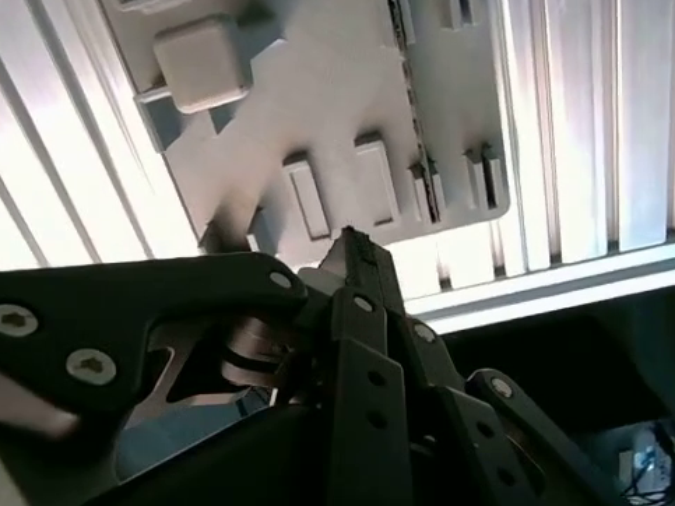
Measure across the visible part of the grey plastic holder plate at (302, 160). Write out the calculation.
Actual size ≈ 21.0 cm
Edges: (144, 118), (499, 118)
Apparent size = 499 - 144 = 355 px
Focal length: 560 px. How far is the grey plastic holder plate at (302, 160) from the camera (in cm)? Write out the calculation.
Distance from the camera = focal length * actual size / apparent size = 560 * 21.0 / 355 = 33.1 cm
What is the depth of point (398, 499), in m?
0.07
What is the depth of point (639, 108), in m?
0.34
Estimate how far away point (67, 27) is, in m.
0.32
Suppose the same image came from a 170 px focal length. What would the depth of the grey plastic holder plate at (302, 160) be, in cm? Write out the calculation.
Distance from the camera = focal length * actual size / apparent size = 170 * 21.0 / 355 = 10.1 cm
